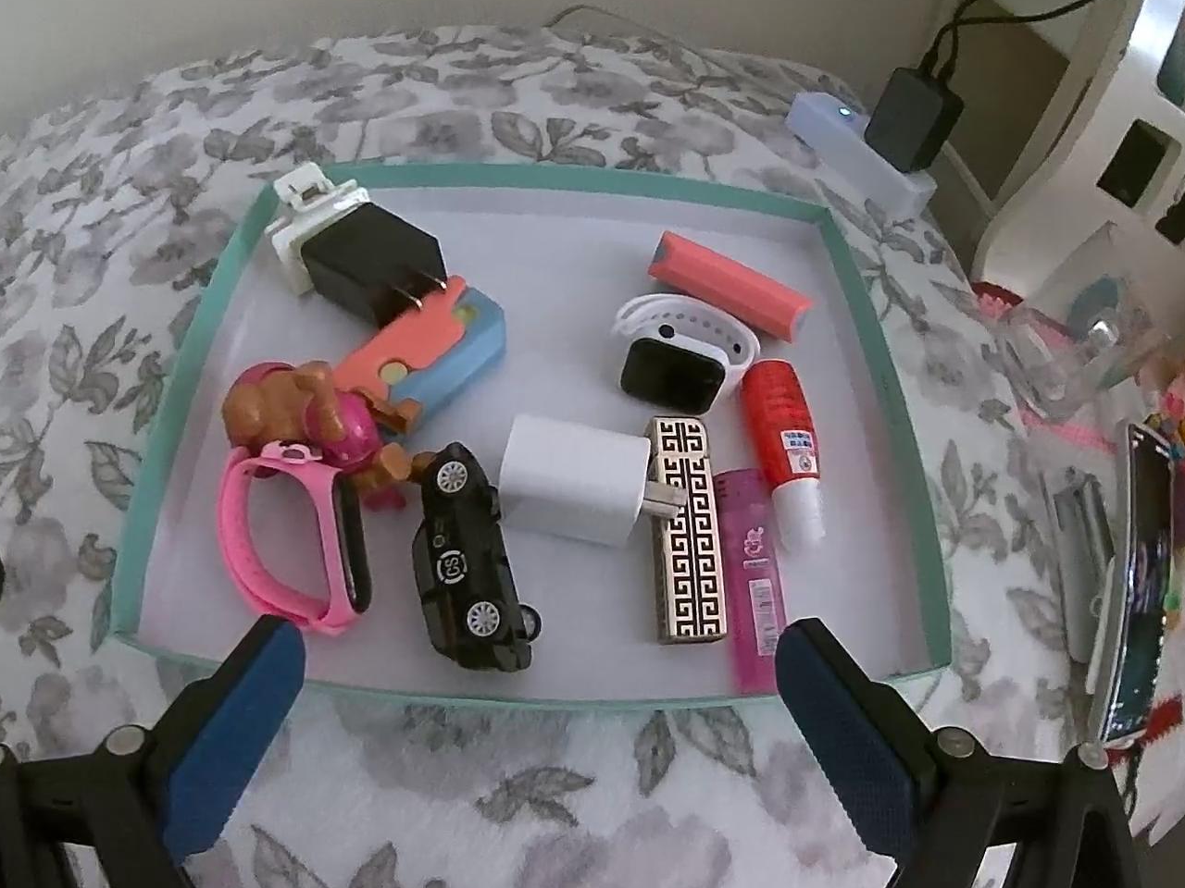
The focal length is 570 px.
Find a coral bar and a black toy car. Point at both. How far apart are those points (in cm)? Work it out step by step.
Coral bar: at (727, 282), depth ≈ 21.8 cm
Black toy car: at (471, 570), depth ≈ 16.3 cm
Gap across the image ≈ 14.2 cm
Depth gap = 21.8 − 16.3 = 5.5 cm
Straight-line distance = √(gap across the image² + depth gap²) = √(14.2² + 5.5²) = 15.2 cm
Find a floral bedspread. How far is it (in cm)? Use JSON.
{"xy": [525, 844], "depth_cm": 15.4}
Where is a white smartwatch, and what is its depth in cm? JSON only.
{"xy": [678, 348], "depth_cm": 19.8}
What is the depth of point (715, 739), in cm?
17.1
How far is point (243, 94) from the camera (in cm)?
35.5
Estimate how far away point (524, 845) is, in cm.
15.3
